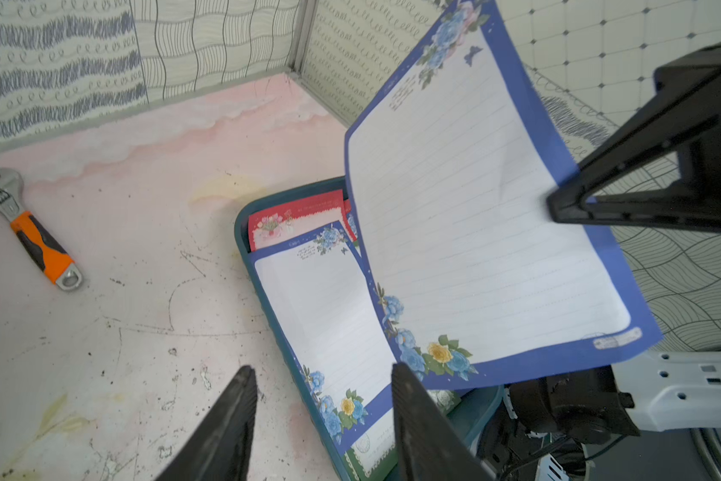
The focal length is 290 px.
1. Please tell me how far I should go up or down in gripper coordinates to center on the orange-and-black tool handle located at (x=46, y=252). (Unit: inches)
Down 3.8 inches.
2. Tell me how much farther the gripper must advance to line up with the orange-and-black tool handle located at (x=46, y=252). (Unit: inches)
~8.7 inches.
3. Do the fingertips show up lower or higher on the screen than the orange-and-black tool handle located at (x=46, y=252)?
Lower.
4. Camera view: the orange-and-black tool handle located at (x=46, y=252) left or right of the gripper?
Left.
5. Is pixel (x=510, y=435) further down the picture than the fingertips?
Yes.
